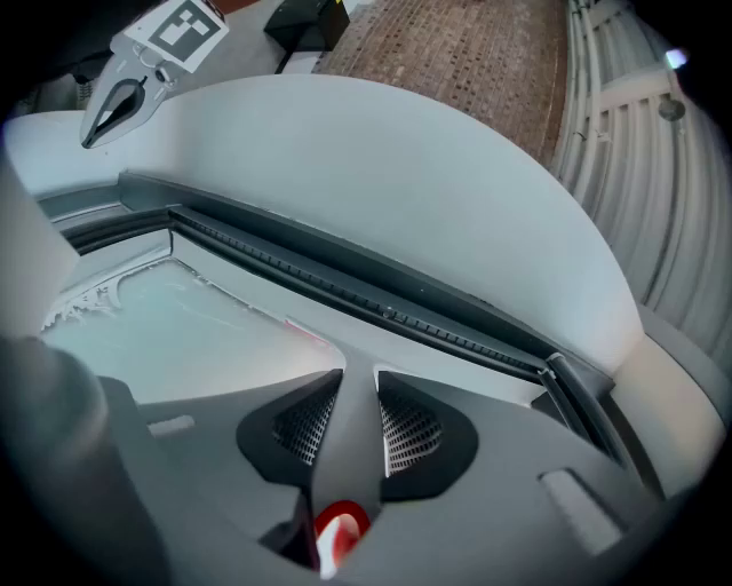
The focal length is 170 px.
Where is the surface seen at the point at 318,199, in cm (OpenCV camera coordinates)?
(-7.3, -14.2, 25.8)

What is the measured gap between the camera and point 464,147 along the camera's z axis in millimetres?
198

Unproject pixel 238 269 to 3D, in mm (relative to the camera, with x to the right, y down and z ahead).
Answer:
(-172, -25, 207)

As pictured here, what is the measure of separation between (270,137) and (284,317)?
12.19 inches

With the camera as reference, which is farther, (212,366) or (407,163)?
(407,163)

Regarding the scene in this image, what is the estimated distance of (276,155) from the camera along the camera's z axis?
23.7 centimetres

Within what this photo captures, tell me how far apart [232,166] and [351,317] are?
1.210 ft

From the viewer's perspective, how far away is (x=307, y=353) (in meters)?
0.201

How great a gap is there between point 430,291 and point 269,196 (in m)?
0.313

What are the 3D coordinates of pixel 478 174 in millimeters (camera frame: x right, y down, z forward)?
(177, -174, 209)

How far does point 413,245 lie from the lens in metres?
0.262

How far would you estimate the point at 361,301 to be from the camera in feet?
0.679

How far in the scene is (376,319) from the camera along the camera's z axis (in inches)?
8.12

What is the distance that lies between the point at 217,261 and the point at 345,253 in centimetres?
19.2

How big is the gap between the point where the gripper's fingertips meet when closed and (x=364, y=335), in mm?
99

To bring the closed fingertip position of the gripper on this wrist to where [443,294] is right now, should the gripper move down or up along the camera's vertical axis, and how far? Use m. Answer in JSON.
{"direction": "up", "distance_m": 0.043}

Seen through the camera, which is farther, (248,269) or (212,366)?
(248,269)

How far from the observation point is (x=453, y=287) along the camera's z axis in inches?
10.21

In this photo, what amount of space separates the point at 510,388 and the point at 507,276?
18.7 centimetres

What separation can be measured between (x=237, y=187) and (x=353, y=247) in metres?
0.269

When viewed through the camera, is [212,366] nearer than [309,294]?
Yes

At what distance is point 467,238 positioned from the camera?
245mm

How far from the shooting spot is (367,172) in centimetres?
23.4

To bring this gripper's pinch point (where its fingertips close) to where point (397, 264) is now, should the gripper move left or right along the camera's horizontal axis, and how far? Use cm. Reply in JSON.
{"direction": "right", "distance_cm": 5.8}

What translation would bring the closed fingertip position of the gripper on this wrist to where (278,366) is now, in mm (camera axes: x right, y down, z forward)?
(-87, 34, 63)
